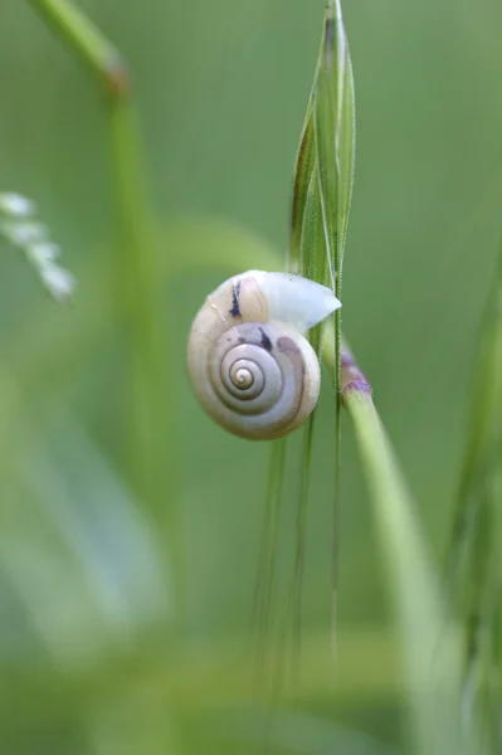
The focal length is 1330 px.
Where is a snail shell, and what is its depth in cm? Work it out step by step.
Pixel: (258, 352)
Endpoints: (240, 436), (276, 273)
Size in the image = sqrt((276 - 240)**2 + (436 - 273)**2) = 167 px
Physical size ~ 1.2 cm
Distance from the camera = focal length * physical size / size in the image = 1330 * 1.2 / 167 = 9.6 cm
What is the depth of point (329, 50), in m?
0.08
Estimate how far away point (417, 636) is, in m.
0.07
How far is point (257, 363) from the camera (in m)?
0.10
